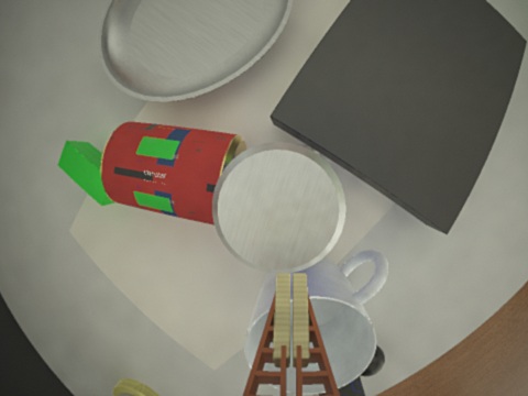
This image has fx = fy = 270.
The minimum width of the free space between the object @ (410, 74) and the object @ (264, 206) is 0.5in.
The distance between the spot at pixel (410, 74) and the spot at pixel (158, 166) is 8.2in.
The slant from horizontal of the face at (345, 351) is 88 deg.
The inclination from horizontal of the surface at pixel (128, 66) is 29 deg.
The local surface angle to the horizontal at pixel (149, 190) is 23 deg.
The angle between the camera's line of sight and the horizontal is 81 deg.
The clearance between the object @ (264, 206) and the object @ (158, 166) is 0.2in.
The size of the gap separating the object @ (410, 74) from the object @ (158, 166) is 1.1in.
